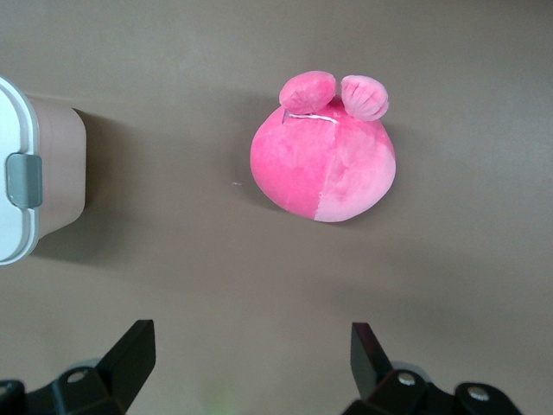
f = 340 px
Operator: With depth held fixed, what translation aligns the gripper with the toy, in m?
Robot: 0.063 meters right; 0.094 meters up
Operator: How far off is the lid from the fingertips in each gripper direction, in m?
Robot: 0.284 meters left; 0.091 meters up; 0.231 meters forward
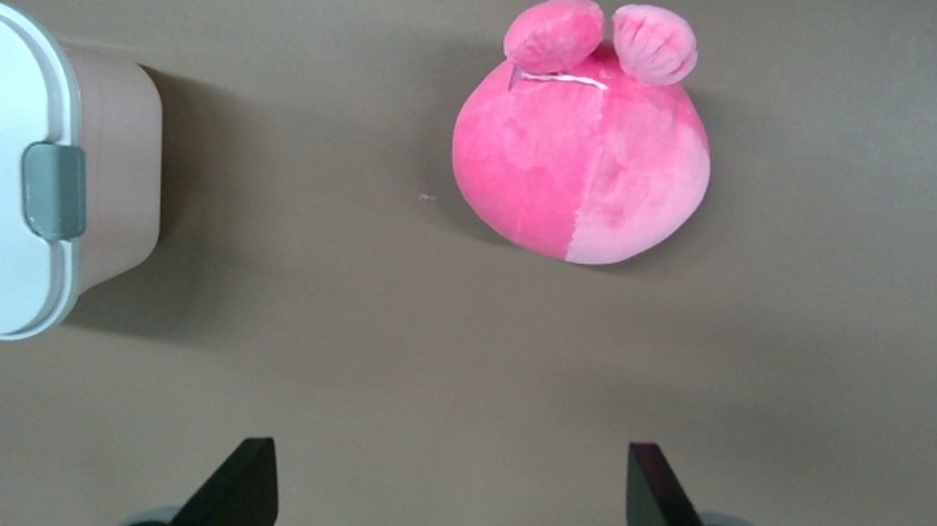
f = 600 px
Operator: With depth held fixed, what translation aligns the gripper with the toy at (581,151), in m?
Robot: 0.066 meters right; 0.090 meters up
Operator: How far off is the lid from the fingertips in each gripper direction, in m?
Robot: 0.284 meters left; 0.085 meters up; 0.237 meters forward
